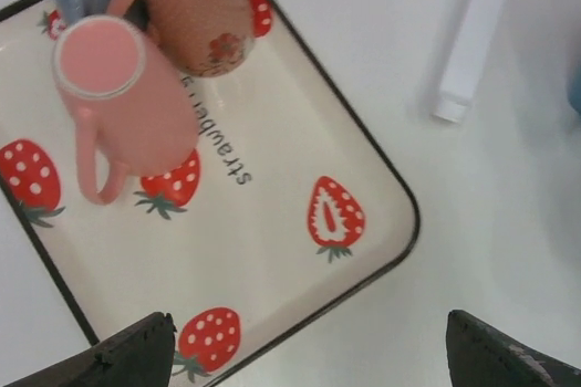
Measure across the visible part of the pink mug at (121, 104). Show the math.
Physical size ≈ 7.8 cm
Edge pixels: (72, 116), (184, 90)
Apparent size = √((184 - 72)² + (116 - 90)²) = 115 px
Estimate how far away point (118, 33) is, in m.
0.289
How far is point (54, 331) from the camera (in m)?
0.361
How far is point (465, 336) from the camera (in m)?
0.129
